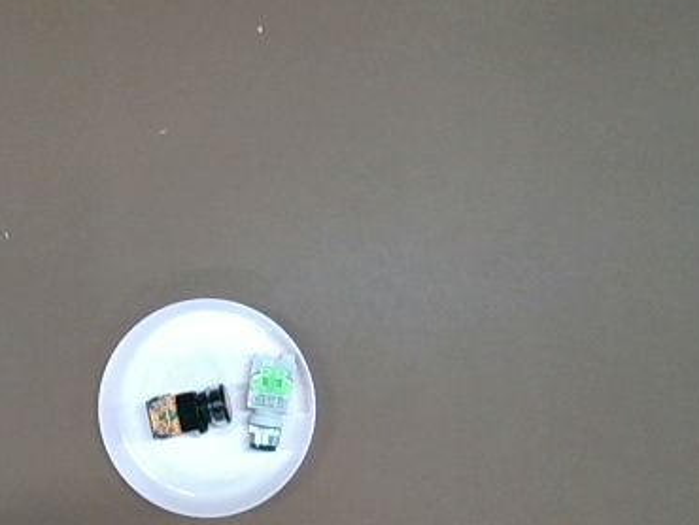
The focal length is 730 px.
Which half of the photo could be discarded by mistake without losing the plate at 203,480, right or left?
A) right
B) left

A) right

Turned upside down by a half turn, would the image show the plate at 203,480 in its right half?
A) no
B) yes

B) yes

